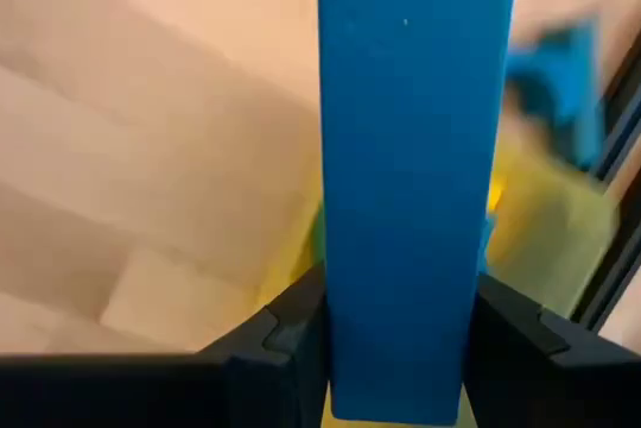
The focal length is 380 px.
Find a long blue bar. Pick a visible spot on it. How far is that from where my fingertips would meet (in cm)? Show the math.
Where the fingertips would meet: pixel (391, 276), depth ≈ 10.9 cm
Long blue bar: pixel (414, 189), depth ≈ 6.9 cm
Forward = object depth − fingertip depth = 6.9 − 10.9 = -4.0 cm
Right of the fingertips ≈ 0.0 cm
Down from the fingertips ≈ -2.2 cm
Straight-line distance = √(forward² + right² + down²) = √((-4.0)² + 0.0² + (-2.2)²) = 4.6 cm
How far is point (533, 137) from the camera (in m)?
0.22
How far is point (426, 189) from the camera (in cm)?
6.9
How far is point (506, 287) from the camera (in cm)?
8.2
